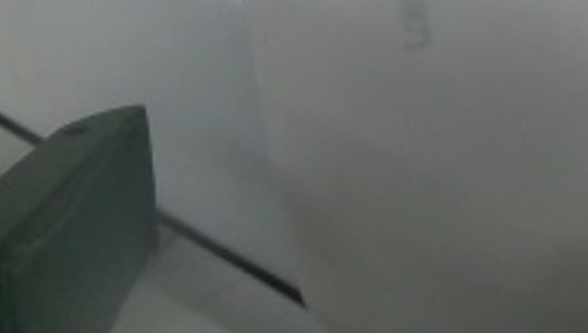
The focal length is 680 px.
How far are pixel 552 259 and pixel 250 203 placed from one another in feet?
0.215

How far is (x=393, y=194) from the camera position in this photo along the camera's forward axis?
121 millimetres

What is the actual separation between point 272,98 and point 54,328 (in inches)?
2.51

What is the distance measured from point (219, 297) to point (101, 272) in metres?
0.105

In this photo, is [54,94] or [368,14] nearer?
[368,14]

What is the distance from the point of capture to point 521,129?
112 millimetres

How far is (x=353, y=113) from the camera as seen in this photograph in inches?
4.71

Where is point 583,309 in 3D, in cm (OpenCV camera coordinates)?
(5.2, 2.6, 12.0)

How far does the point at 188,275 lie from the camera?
18.4cm

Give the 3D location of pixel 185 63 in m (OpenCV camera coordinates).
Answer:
(-0.024, -0.023, 0.153)

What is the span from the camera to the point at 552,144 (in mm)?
111

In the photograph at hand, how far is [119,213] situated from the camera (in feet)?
0.277

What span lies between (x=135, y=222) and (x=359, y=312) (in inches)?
2.23

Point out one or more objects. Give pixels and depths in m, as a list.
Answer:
- pale eraser (434, 48): 0.112 m

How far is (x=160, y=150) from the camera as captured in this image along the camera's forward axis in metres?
0.159

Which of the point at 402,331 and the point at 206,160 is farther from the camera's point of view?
the point at 206,160

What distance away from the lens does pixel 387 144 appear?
0.390 ft
